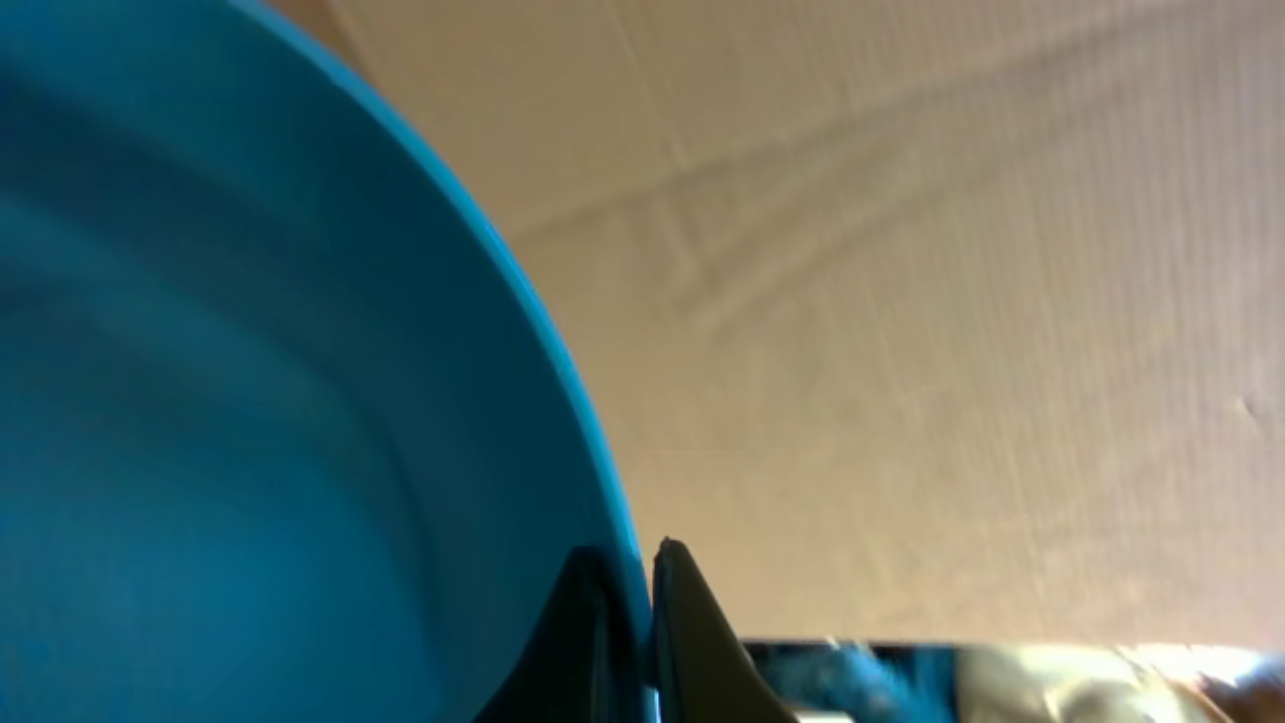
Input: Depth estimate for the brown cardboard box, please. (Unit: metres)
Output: ~0.356 meters
